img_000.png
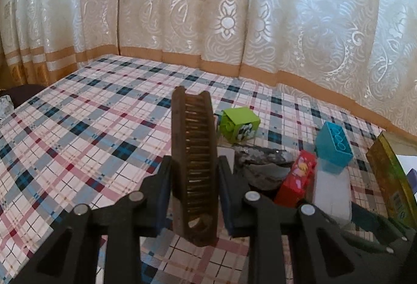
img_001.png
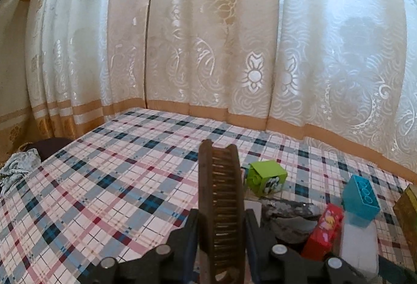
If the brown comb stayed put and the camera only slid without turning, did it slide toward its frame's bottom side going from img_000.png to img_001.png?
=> no
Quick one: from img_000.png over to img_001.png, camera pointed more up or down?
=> up
